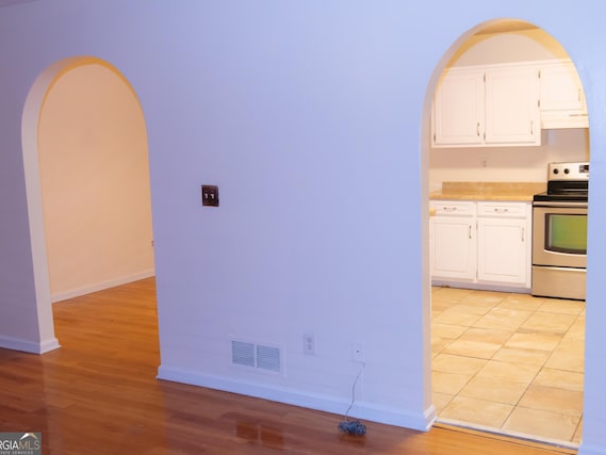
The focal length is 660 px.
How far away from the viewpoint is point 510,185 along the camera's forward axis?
21.1 feet

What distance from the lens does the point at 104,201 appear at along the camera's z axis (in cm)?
675

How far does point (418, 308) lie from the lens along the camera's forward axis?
3254 mm

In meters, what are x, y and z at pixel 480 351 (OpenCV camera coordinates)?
(1.23, 0.85, 4.50)

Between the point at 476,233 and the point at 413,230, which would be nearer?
the point at 413,230

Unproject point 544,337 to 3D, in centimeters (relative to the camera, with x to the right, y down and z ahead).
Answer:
(177, 80, 477)

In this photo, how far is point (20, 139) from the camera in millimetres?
4569

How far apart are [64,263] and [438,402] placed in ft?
13.6

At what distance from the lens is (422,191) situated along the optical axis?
320 centimetres

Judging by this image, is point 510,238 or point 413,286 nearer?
point 413,286

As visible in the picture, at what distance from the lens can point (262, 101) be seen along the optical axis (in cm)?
356

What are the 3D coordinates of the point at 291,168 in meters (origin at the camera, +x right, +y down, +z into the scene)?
(-0.06, -0.32, 3.53)

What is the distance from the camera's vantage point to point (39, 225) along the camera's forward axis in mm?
4732

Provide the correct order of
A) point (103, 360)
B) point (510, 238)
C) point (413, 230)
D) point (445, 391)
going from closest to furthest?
1. point (413, 230)
2. point (445, 391)
3. point (103, 360)
4. point (510, 238)

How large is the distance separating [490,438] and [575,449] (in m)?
0.39

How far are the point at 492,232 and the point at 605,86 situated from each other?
3.48m

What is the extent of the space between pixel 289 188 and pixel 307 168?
6.2 inches

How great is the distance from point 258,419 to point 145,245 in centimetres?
410

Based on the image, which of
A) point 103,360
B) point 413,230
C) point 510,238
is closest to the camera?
point 413,230

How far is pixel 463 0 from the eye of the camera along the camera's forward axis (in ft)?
9.64

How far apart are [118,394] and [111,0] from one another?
2375 millimetres

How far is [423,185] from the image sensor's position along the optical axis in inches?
126

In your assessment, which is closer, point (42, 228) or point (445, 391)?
point (445, 391)
